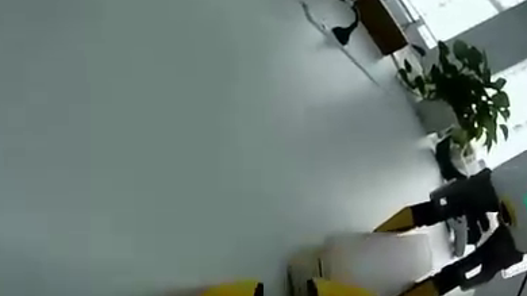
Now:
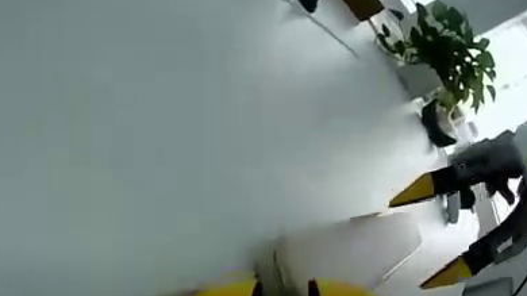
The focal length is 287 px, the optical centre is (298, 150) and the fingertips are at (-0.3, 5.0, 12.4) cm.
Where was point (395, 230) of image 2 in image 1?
[408, 253]
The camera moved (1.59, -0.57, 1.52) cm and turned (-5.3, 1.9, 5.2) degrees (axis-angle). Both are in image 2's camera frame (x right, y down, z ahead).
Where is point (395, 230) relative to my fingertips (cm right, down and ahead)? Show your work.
Same point in image 1: (408, 253)
Lens distortion: too large to triangulate
Estimated depth ≈ 27.3 cm
Right of the camera ≈ 9.9 cm
Down from the camera ≈ 8.2 cm
From the fingertips = (right, down, depth) − fingertips = (9.9, 8.2, 27.3) − (-0.3, 5.0, 12.4) = (10.2, 3.2, 14.9) cm
Between the fingers? no
